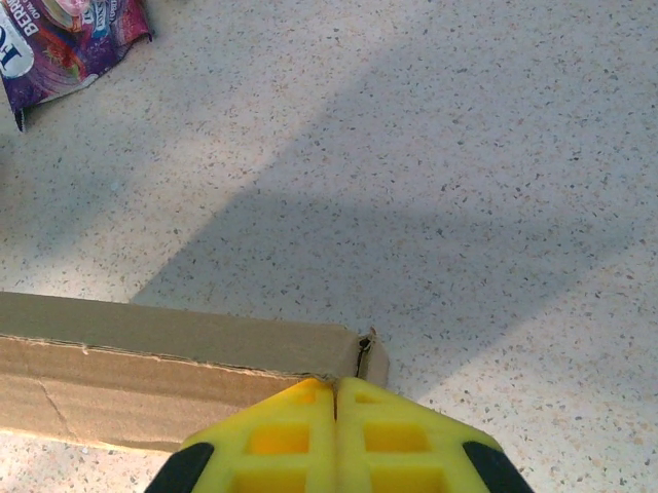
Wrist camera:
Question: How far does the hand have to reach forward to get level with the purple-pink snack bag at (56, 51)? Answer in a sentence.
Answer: The forward offset of the purple-pink snack bag at (56, 51) from the gripper's fingertips along the approach axis is 31.0 centimetres.

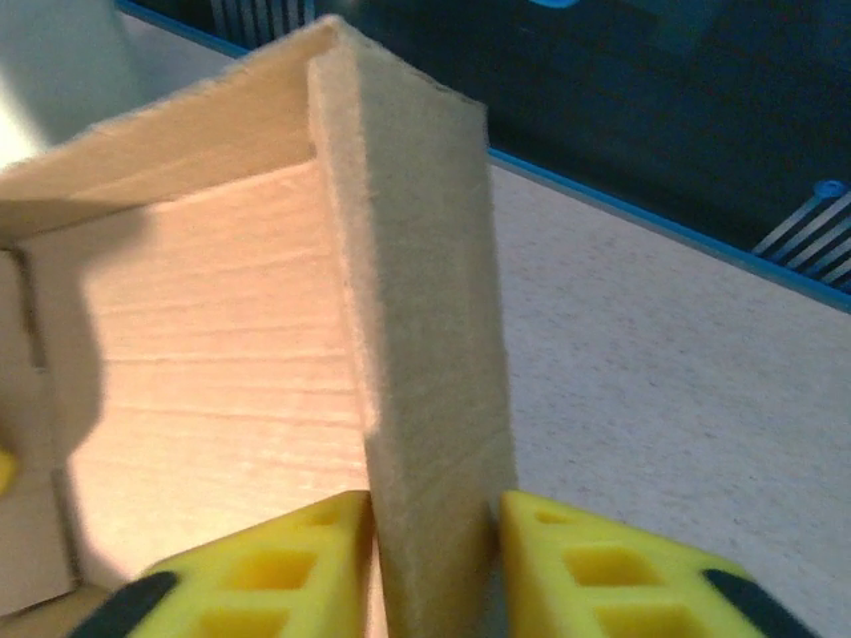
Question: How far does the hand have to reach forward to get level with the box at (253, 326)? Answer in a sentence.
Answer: The forward offset of the box at (253, 326) from the gripper's fingertips along the approach axis is 5.8 centimetres.

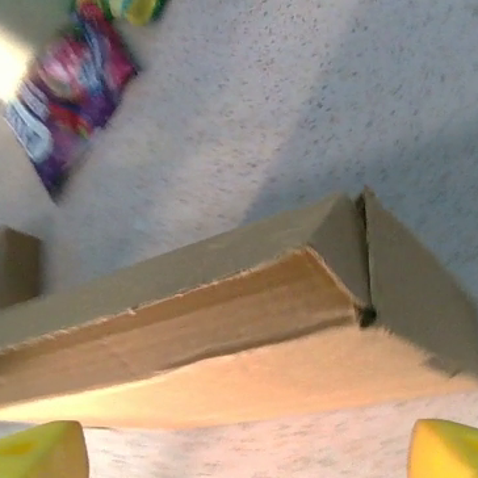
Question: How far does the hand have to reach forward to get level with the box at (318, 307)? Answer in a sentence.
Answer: The forward offset of the box at (318, 307) from the gripper's fingertips along the approach axis is 5.0 centimetres.

